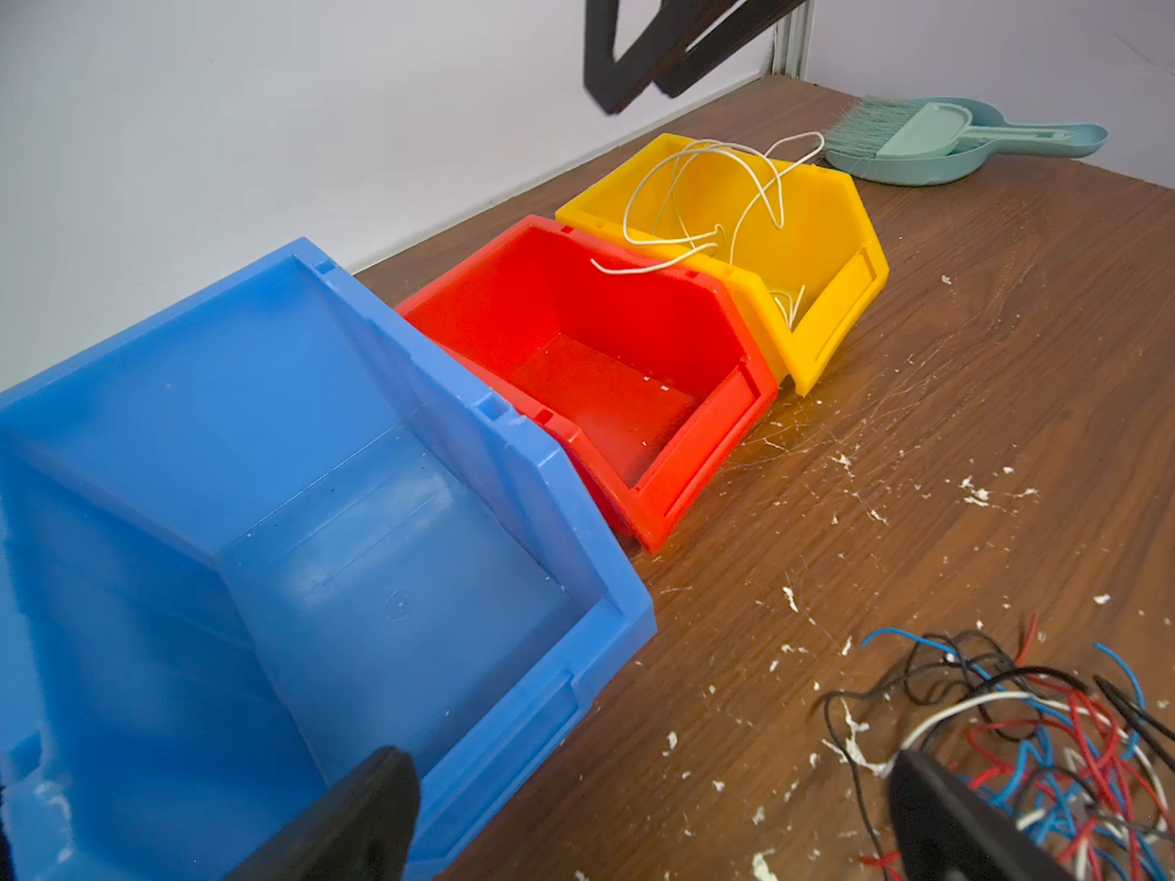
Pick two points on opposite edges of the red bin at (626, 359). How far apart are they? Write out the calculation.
Physical span ~ 18.7 cm
Edge pixels: (499, 237), (723, 460)
Span in pixels = sqrt((723 - 499)**2 + (460 - 237)**2) = 316 px
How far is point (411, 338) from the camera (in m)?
0.198
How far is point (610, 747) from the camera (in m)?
0.214
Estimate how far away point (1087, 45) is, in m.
0.427
